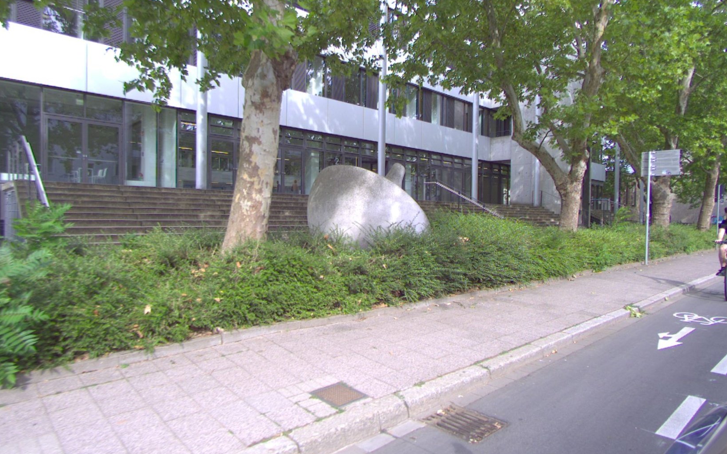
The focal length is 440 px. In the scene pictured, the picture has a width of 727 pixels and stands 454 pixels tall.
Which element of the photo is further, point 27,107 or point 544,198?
point 544,198

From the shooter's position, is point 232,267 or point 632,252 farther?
point 632,252

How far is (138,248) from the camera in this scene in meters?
5.46

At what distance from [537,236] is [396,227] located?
14.9ft

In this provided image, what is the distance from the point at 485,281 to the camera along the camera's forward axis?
847 cm

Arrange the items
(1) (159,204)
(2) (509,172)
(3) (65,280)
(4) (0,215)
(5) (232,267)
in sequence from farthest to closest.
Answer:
(2) (509,172)
(4) (0,215)
(1) (159,204)
(5) (232,267)
(3) (65,280)

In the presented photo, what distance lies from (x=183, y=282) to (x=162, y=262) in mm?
386

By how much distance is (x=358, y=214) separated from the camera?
7472 mm

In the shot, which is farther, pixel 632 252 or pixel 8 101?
pixel 8 101

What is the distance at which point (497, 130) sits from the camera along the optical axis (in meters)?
34.8

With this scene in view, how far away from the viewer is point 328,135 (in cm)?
2649

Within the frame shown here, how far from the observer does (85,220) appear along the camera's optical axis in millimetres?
9489

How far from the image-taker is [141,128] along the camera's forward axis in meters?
17.0

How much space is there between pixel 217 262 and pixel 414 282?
9.89 ft

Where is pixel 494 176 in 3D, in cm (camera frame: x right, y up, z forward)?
(1094, 407, 3772)

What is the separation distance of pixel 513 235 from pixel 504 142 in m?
25.4

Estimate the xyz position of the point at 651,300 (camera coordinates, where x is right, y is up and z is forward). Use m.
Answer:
(5.12, -1.27, 8.26)

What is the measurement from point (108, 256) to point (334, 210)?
3.63 metres

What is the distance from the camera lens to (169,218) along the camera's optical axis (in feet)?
35.4

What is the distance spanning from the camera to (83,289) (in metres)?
3.81

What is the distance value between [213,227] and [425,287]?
329 centimetres

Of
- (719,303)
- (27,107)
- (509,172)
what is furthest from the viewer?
(509,172)

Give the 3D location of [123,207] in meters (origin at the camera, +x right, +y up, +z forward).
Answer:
(-5.96, 0.46, 10.61)
